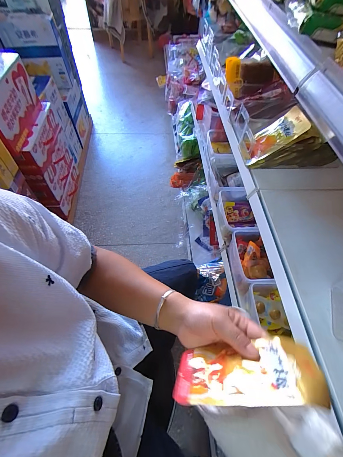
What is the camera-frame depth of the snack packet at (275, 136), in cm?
53.8
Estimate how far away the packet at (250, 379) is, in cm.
25.1
